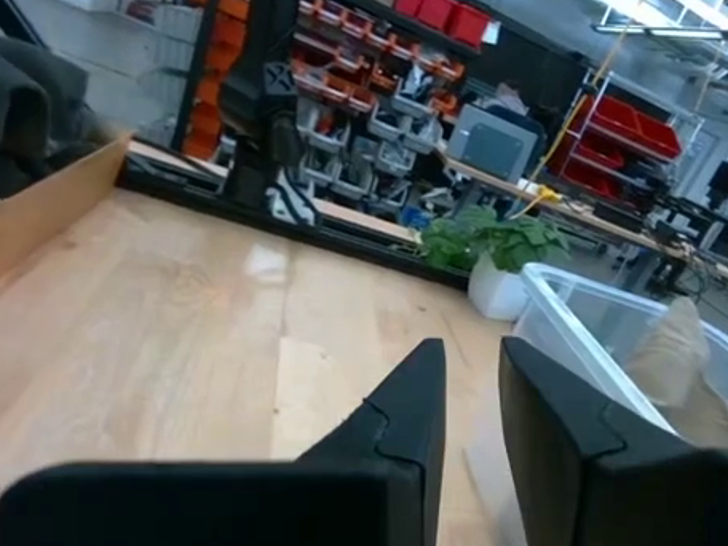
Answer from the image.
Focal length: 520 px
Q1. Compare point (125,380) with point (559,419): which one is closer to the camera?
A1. point (559,419)

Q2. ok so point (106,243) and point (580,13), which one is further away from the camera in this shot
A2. point (580,13)

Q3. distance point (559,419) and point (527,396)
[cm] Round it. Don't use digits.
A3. one centimetre

